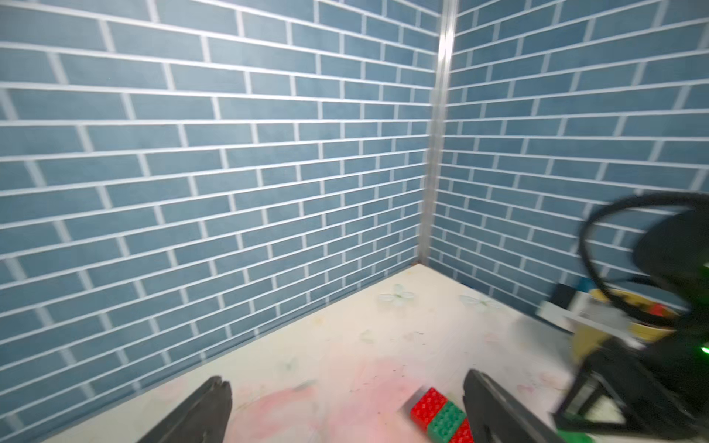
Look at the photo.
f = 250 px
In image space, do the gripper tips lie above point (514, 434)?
yes
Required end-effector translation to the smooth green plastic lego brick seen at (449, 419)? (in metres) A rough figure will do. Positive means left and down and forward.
-0.16, 0.33, 0.16
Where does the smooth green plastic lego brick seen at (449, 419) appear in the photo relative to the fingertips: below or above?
below
